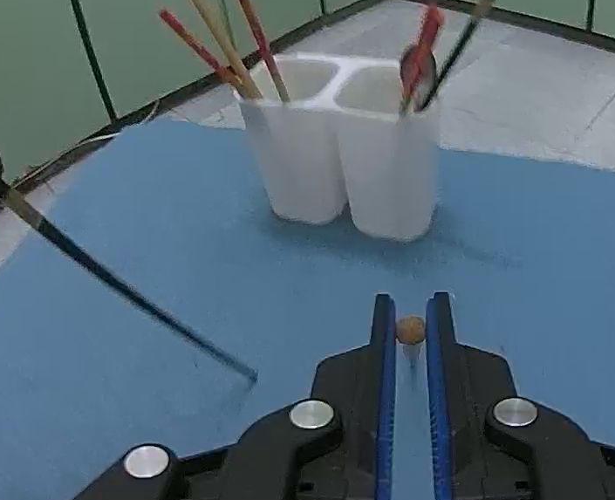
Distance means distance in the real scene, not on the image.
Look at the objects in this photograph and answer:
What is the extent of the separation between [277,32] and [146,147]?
4.692 feet

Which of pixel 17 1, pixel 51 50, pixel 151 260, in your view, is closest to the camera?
pixel 151 260

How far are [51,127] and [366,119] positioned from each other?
1.423 meters

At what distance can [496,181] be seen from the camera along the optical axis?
0.451 meters

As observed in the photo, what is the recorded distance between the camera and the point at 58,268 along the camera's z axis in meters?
0.469

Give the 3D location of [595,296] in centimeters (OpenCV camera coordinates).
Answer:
(20.4, 3.9, 34.6)

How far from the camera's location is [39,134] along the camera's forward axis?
4.769ft

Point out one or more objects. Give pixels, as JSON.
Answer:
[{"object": "dark chopstick", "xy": [126, 289]}]

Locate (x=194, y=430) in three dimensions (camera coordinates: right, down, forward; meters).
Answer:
(-0.077, 0.119, 0.335)

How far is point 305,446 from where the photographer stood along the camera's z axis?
76 mm

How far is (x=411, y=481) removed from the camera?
0.936 feet

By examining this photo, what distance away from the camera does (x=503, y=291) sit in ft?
1.206

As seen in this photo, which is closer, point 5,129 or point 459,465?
point 459,465

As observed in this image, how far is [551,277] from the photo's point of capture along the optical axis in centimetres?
36.7

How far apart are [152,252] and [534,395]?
0.330 meters

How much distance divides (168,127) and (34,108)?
3.451 ft

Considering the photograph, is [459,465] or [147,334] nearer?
[459,465]

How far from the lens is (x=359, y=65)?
15.39 inches
